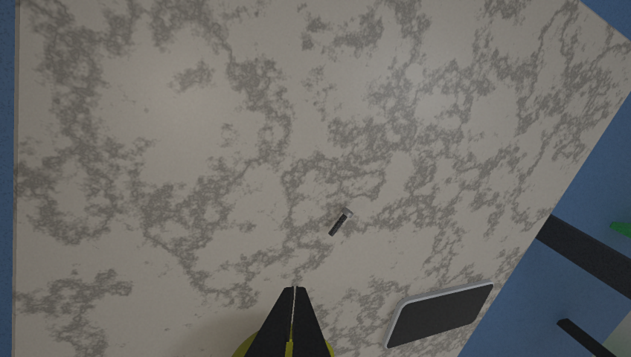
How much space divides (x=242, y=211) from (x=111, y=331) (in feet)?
0.397

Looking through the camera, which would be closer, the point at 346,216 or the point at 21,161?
the point at 21,161

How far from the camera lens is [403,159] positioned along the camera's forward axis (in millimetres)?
273

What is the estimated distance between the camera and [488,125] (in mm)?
297

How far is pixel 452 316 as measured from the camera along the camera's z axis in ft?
1.383

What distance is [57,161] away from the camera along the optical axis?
17.2cm

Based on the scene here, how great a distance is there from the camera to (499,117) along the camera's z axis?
11.74 inches

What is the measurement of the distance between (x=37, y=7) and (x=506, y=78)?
30.4 cm

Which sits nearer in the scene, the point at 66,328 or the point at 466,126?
the point at 66,328

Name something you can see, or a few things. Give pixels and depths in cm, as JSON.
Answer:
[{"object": "bolt", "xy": [341, 221], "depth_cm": 26.7}, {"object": "phone", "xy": [435, 312], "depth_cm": 39.9}]

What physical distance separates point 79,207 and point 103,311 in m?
0.080

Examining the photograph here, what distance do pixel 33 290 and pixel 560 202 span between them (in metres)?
2.094

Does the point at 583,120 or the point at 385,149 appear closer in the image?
the point at 385,149

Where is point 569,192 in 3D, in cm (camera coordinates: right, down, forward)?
(128.5, 7.0, 173.1)

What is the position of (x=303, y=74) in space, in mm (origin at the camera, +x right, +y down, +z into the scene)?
(-7, -63, 205)

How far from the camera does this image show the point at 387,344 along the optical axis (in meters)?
0.386

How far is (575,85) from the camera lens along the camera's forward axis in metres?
0.323

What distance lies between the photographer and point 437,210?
1.060ft
